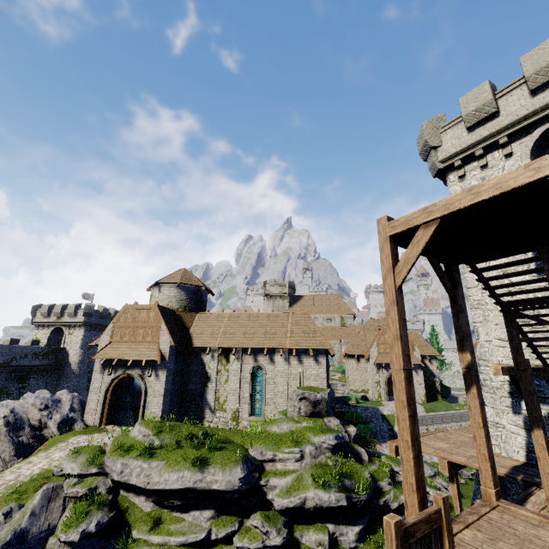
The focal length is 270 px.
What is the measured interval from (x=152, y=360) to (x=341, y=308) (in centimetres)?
4986

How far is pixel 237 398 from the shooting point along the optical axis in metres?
21.9

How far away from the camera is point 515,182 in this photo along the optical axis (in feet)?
13.9

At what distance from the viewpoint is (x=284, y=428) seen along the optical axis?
655 inches

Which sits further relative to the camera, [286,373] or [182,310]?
[182,310]

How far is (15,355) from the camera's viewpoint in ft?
119

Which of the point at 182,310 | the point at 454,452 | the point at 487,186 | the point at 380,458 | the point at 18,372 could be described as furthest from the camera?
the point at 18,372

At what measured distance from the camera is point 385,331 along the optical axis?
38.2 metres

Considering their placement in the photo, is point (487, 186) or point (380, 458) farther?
point (380, 458)

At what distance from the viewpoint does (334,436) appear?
16.3 m

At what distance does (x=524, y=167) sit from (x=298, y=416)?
1750 centimetres

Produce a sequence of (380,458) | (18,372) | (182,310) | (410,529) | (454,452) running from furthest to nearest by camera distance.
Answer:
1. (18,372)
2. (182,310)
3. (380,458)
4. (454,452)
5. (410,529)

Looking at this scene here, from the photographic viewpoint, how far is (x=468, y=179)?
1444 cm

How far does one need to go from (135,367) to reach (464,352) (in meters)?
21.8

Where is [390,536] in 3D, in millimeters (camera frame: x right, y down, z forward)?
(1212, 2734, 2863)

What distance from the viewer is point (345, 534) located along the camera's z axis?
13641mm

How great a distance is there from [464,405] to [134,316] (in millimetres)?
38286

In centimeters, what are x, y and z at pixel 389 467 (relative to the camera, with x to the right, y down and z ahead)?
(739, 1248, 1770)

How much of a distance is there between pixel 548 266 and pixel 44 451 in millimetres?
25694

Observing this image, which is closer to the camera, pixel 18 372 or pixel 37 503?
pixel 37 503

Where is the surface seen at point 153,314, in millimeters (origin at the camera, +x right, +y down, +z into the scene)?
(-9810, 3247, 22344)

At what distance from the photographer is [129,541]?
40.1 ft

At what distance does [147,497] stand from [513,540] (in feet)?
48.1
